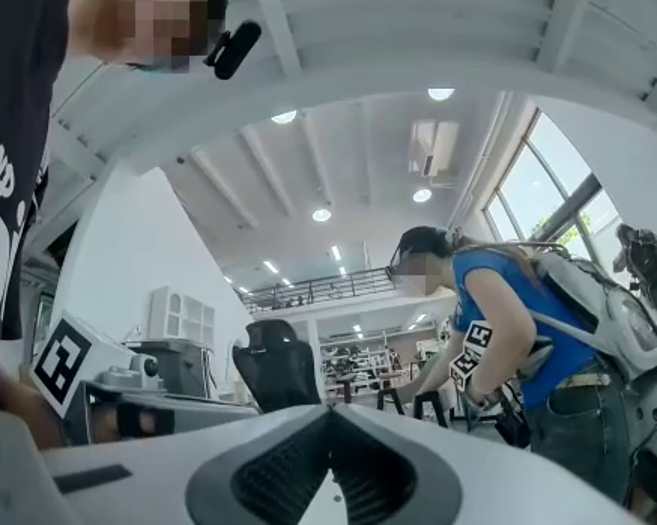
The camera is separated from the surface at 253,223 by 25 feet.
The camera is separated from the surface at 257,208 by 23 feet.
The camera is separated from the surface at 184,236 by 11 feet.
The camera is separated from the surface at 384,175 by 20 feet.
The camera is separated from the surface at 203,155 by 17 feet.
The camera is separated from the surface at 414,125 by 14 feet.
